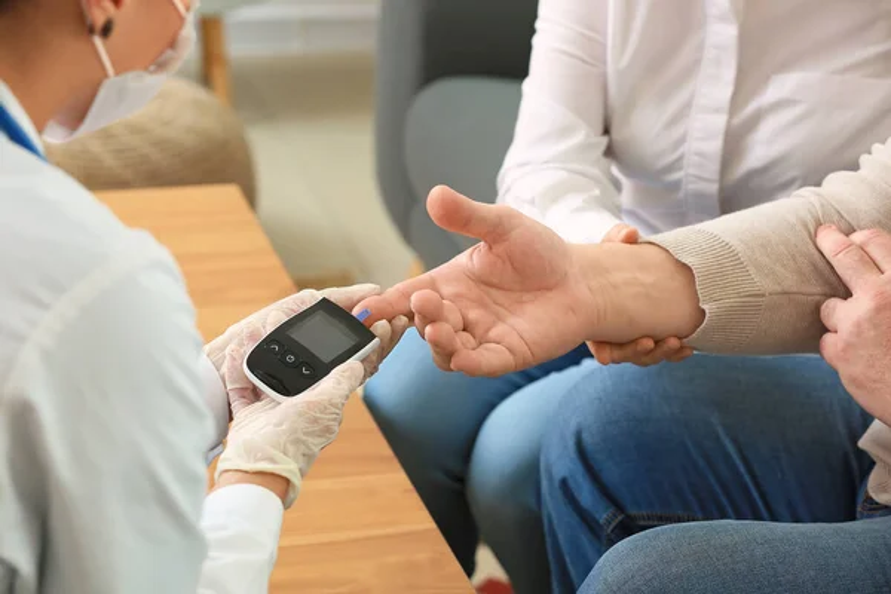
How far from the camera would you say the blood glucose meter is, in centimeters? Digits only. 117.0
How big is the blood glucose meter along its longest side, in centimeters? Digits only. 9.0
